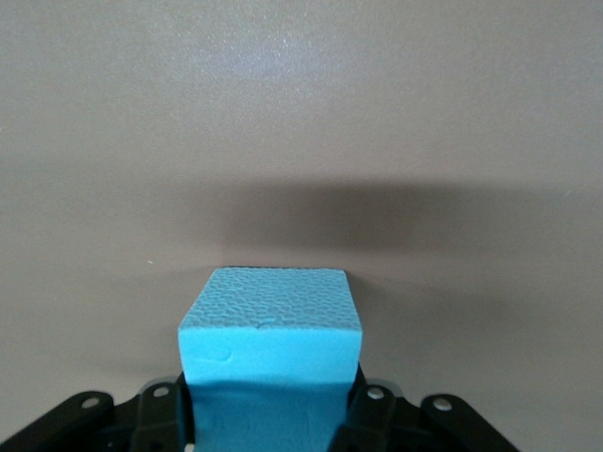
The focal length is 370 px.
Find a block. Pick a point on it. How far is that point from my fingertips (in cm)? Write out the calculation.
Where the fingertips would meet: at (279, 360), depth ≈ 16.4 cm
Block: at (270, 336), depth ≈ 11.2 cm
Ahead = object depth - fingertip depth = 11.2 - 16.4 = -5.2 cm
Right of the fingertips ≈ 0.1 cm
Down from the fingertips ≈ -2.6 cm
Distance = √(ahead² + right² + down²) = √((-5.2)² + 0.1² + (-2.6)²) = 5.8 cm
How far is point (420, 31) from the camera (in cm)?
14.6
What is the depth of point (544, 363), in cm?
17.9
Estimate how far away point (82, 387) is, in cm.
20.3
